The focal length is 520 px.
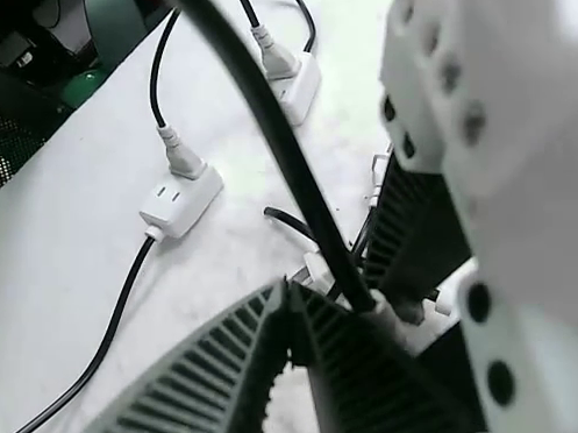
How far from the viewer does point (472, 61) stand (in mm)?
69

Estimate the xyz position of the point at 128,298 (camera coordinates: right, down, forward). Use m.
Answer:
(-0.096, 0.049, 0.326)

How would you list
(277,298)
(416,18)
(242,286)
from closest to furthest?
1. (416,18)
2. (277,298)
3. (242,286)

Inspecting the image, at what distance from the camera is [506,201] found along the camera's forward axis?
66mm

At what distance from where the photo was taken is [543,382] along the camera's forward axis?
0.204 feet

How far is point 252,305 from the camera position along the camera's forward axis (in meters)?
0.118

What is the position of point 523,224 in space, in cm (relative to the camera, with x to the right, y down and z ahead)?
(2.9, 0.1, 6.4)

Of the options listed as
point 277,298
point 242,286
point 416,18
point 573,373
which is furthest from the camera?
point 242,286

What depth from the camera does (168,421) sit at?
86 mm

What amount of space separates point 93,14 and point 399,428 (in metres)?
0.764

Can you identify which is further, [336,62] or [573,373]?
[336,62]

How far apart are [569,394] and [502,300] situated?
1.4cm

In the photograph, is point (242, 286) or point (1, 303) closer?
point (242, 286)

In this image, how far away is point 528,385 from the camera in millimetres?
65

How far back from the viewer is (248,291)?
285 mm

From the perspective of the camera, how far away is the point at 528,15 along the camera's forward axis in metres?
0.059

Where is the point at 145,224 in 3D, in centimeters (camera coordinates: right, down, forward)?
(-9.3, 0.5, 35.2)

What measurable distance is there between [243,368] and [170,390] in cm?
1.3

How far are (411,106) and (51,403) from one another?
30.1 centimetres

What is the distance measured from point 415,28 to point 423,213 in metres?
0.044

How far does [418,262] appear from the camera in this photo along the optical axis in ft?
0.425

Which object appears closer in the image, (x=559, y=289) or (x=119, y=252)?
(x=559, y=289)

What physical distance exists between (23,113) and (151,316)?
0.924 feet
